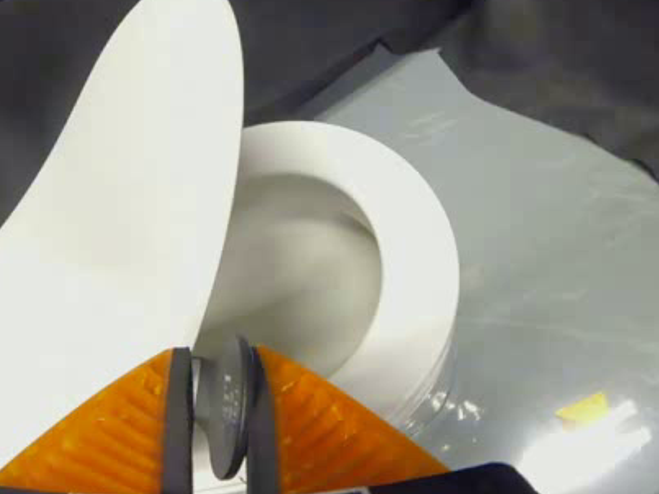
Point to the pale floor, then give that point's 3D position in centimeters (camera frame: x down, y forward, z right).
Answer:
(587, 234), at (0.3, 73.6, 39.6)

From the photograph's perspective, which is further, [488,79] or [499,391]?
[488,79]

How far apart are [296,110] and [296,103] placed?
1.9 centimetres

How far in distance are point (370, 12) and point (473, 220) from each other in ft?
1.552

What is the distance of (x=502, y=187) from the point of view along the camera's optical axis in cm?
81.7

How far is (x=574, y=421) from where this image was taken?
0.628 metres

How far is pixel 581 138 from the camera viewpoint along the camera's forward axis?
32.12 inches

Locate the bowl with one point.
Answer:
(303, 267)

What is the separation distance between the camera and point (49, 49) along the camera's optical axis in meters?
0.690

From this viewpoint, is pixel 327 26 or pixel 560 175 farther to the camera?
pixel 327 26

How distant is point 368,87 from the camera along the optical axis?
1025 millimetres

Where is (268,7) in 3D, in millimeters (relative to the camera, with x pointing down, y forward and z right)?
(-454, 789, -89)

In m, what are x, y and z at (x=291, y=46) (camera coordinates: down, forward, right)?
(-0.411, 0.888, -0.059)

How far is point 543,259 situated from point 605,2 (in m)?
0.457

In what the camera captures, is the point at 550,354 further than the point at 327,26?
No

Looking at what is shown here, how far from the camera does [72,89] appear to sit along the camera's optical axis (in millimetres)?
777

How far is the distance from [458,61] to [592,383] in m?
0.745

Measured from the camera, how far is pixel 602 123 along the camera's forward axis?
795 mm

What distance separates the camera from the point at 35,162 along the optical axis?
35.16 inches
